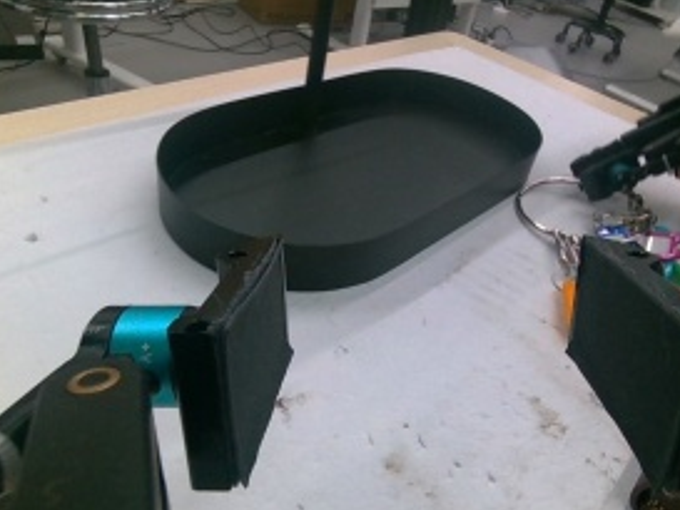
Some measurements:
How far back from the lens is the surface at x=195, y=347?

Depth: 3.0 in.

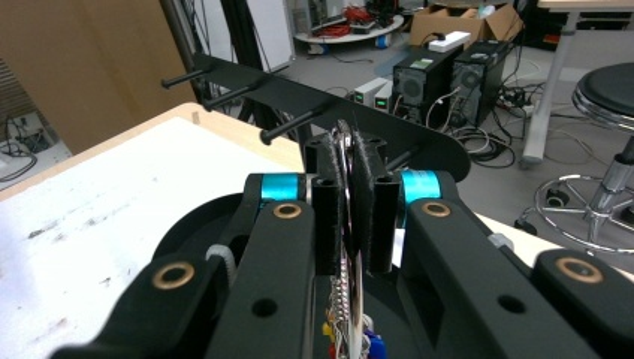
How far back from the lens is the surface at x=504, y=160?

Depth: 55.1 in.

